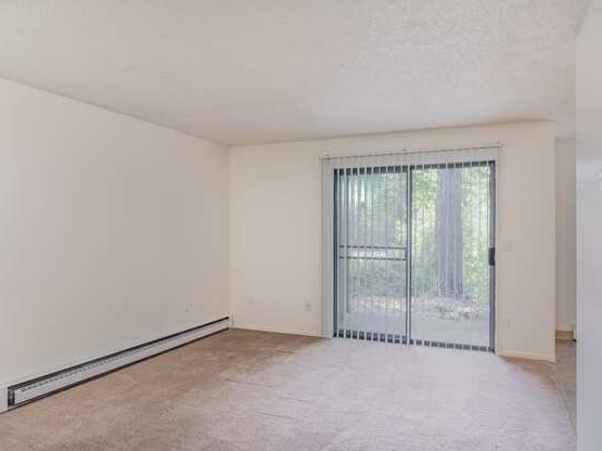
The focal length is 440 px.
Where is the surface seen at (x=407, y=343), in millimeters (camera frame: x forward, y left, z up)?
(4708, -1144, -1267)

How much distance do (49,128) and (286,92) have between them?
6.05 feet

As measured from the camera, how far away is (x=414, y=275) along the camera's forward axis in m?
4.67

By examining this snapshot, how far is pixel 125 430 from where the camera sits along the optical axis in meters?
2.70

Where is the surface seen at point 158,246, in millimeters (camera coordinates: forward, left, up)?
(4433, 1449, -216)

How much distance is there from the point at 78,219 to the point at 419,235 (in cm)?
327

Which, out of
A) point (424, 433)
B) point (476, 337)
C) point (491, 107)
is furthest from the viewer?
point (476, 337)

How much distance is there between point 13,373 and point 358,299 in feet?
10.8

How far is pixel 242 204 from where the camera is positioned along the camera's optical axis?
560cm

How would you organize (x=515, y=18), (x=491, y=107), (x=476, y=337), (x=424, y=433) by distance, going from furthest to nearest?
(x=476, y=337) → (x=491, y=107) → (x=424, y=433) → (x=515, y=18)

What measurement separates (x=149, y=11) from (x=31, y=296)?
230cm

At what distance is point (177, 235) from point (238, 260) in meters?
1.13

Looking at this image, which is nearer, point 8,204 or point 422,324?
point 8,204

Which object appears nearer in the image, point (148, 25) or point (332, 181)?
point (148, 25)

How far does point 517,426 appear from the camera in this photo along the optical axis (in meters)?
2.80

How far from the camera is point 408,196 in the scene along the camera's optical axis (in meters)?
4.69

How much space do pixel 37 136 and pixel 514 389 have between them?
4136mm

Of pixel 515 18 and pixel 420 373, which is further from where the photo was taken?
pixel 420 373

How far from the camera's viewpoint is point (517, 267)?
4329mm

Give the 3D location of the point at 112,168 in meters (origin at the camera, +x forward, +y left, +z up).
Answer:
(3.88, 1.69, 0.51)

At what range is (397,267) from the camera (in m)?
4.76

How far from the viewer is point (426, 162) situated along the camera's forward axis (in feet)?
15.1

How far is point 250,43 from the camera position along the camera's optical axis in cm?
246
